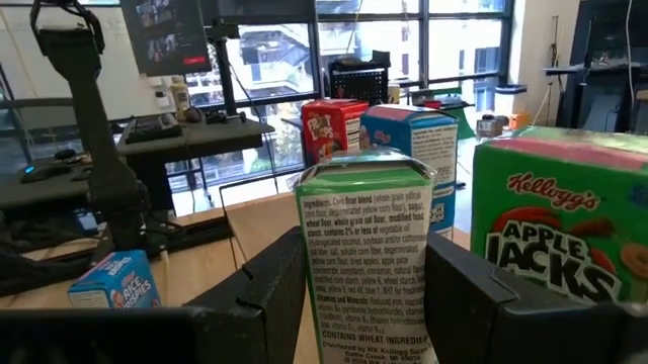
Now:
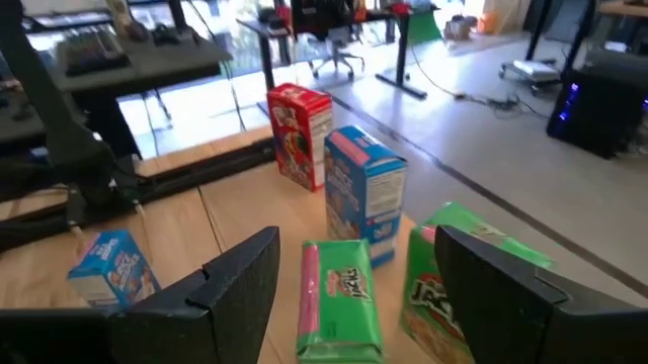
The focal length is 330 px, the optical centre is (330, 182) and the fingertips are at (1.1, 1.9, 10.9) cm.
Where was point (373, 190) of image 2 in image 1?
[419, 149]
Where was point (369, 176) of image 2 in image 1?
[413, 128]
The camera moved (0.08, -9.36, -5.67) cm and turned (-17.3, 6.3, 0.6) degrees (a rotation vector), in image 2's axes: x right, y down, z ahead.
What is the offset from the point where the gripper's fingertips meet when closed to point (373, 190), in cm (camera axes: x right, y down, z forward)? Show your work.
Match in image 1: (419, 149)
Lens distortion: small
Corrected for the turn = (419, 149) rotated by (17.3, -6.3, -0.6) degrees = (385, 43)
Disparity in y = 43 - 190 = -147 px
Pixels from centre = 43 - 182 = -139 px
Depth = (focal length * move down - pixels from centre * move ahead) / disparity = (330 * (-9.36) - (-139) * (-5.67)) / (-147) = (-3088.8 - 788.13) / (-147) = -3876.93 / (-147) = 26.4 cm
Right of the camera = (x - centre x) * depth / focal length = (373 - 330) * 26.4 / 330 = 3.4 cm
Down from the camera = (y - centre y) * depth / focal length = (190 - 182) * 26.4 / 330 = 0.6 cm
Offset = (right, down, depth) - fingertips = (3.4, 0.6, 26.4) - (1.1, 1.9, 10.9) = (2.3, -1.3, 15.5) cm
Would the fingertips close on that exact spot? no
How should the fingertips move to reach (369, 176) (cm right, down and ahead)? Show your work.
Match in image 1: (413, 128)
Lens distortion: small
Corrected for the turn = (413, 128) rotated by (17.3, -6.3, -0.6) degrees = (380, 19)
Disparity in y = 19 - 176 = -157 px
Pixels from centre = 19 - 182 = -163 px
Depth = (focal length * move down - pixels from centre * move ahead) / disparity = (330 * (-9.36) - (-163) * (-5.67)) / (-157) = (-3088.8 - 924.21) / (-157) = -4013.01 / (-157) = 25.6 cm
Right of the camera = (x - centre x) * depth / focal length = (369 - 330) * 25.6 / 330 = 3.0 cm
Down from the camera = (y - centre y) * depth / focal length = (176 - 182) * 25.6 / 330 = -0.5 cm
Offset = (right, down, depth) - fingertips = (3.0, -0.5, 25.6) - (1.1, 1.9, 10.9) = (1.9, -2.4, 14.7) cm
Would the fingertips close on that exact spot? no
